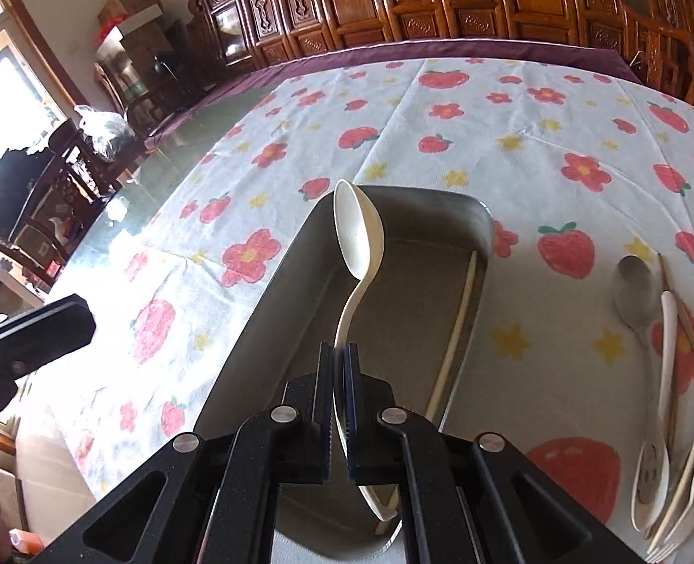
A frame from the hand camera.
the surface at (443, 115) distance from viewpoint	329 mm.
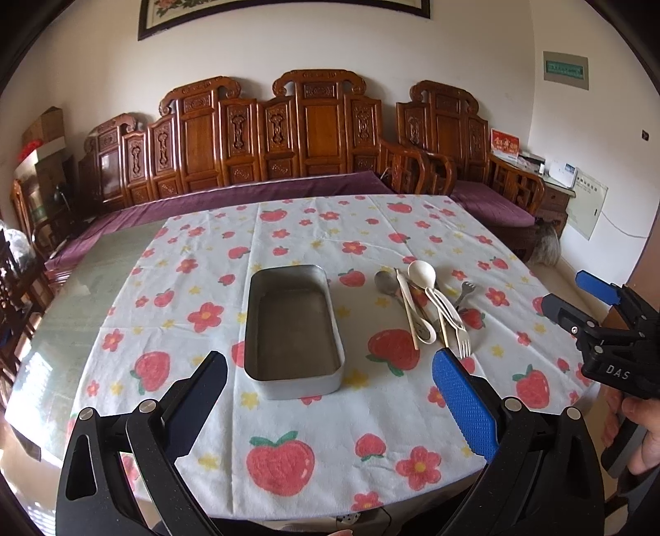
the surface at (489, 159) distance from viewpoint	1338 mm.
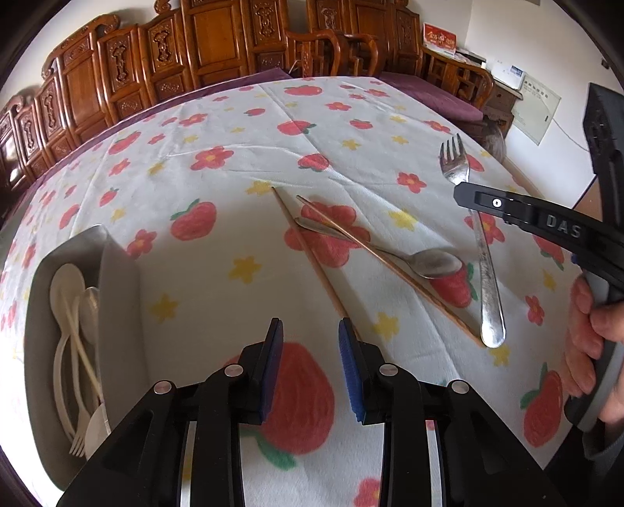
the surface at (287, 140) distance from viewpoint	279 mm.
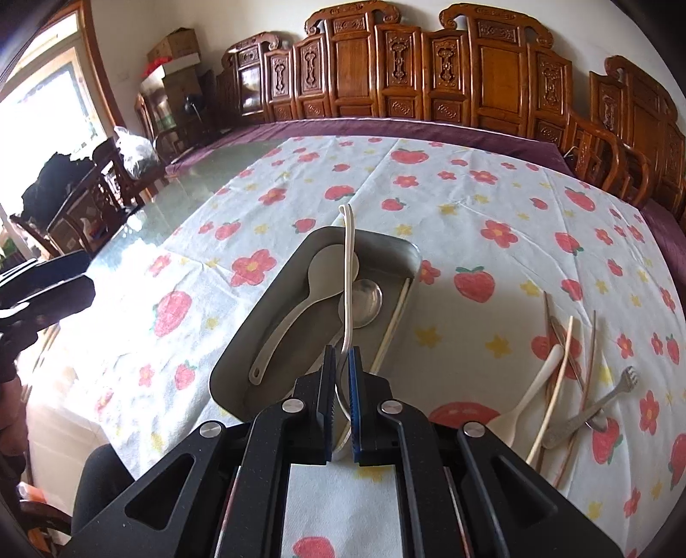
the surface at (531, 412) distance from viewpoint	172 mm.
